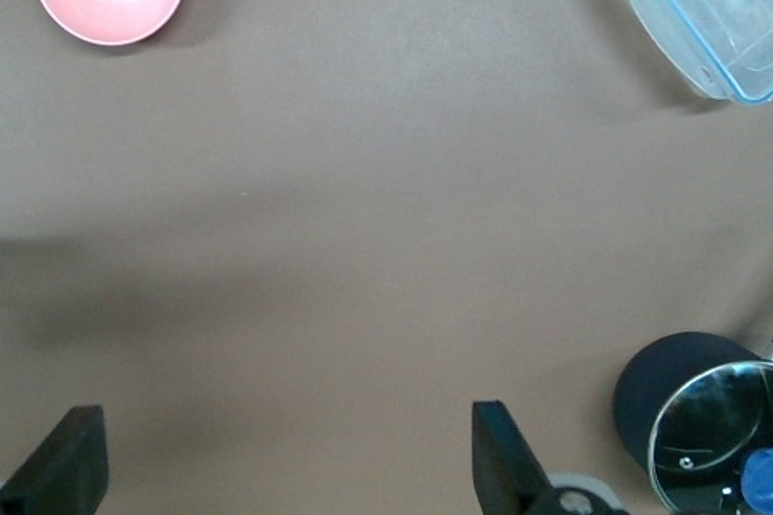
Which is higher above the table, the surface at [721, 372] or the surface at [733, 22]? The surface at [721, 372]
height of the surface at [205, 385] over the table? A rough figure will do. 0 cm
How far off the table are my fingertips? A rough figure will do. 45 cm
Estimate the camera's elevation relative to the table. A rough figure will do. 61 cm
